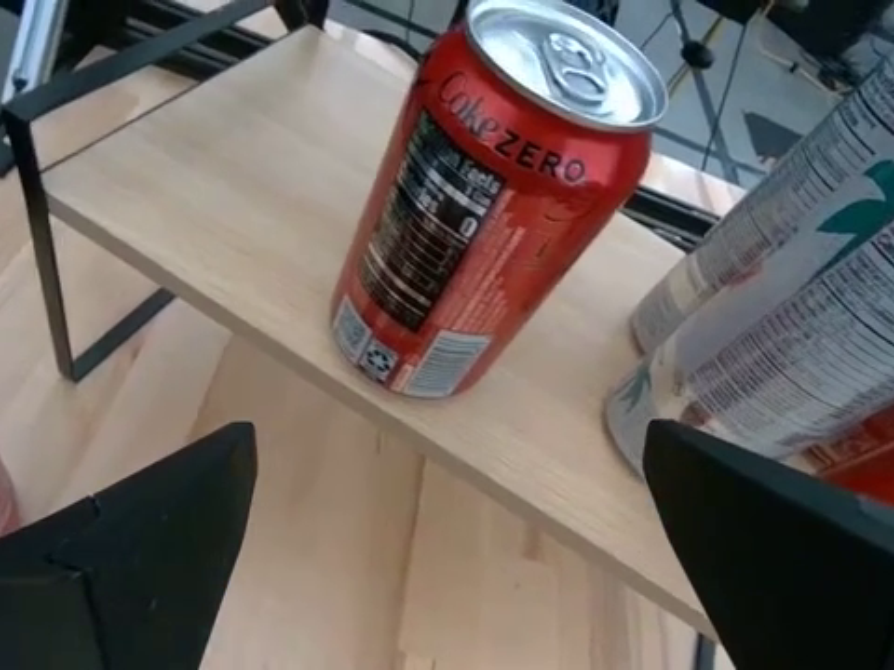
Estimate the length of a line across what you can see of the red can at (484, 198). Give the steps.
Physical size ≈ 6.0 cm
Edge pixels: (383, 158), (591, 241)
Size in the image = √((591 − 383)² + (241 − 158)²) = 224 px
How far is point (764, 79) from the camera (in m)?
3.28
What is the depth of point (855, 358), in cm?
16.3
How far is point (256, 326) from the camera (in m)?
0.23
